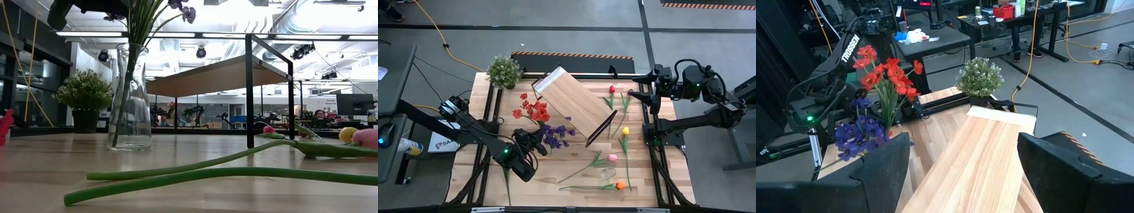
> If I wanted my jaws lined up with the shelf board at x=974, y=160, how far would I slide sideways? Reply in plain English.
It comes to 50 millimetres right.
> How far must the jaws travel forward to reach the level of the shelf board at x=974, y=160? Reply in plain English.
276 millimetres forward.
